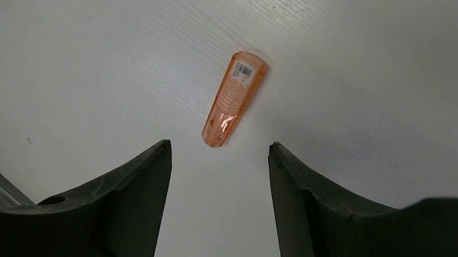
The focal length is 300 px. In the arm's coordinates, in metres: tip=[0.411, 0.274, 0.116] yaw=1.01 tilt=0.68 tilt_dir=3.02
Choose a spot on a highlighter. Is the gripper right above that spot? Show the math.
Highlighter: at (233, 98)
Spot straight below the gripper: (264, 103)
Offset right in the image: about -0.021 m
Offset up in the image: about 0.005 m
Image right, in the arm's axes = (cos(yaw), sin(yaw)) = (cos(1.01), sin(1.01)) = (0.532, 0.847)
Image up, in the arm's axes = (-sin(yaw), cos(yaw)) = (-0.847, 0.532)
Move = offset right * image right + offset up * image up = -0.021 * (0.532, 0.847) + 0.005 * (-0.847, 0.532) = (-0.015, -0.015) m
New position = tip + move = (0.411, 0.274) + (-0.015, -0.015) = (0.396, 0.259) m
Length of the move = sqrt((-0.015)^2 + (-0.015)^2) = 0.021 m
Lined up (within 0.02 m)? 0.021 >= 0.02, so no
